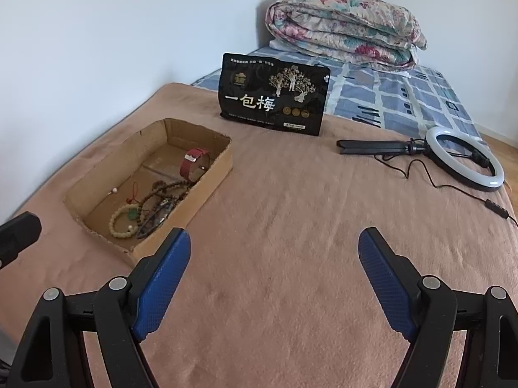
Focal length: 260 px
To move the cardboard box at <153, 154> toward the frame edge it is already nearest, should the wrist yaw right or left?
Answer: Right
Which way must the camera pan, left or right, for the cardboard box at <153, 154> to leave the frame without ever passing the middle?
Answer: Right
